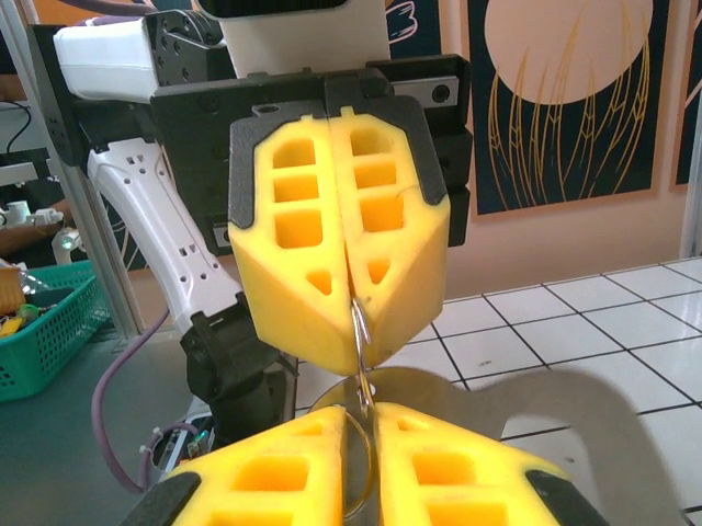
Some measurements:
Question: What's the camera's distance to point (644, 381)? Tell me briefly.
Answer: The camera sees point (644, 381) at a depth of 457 millimeters.

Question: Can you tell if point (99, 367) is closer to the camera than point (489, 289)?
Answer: yes

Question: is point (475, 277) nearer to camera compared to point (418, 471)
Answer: no

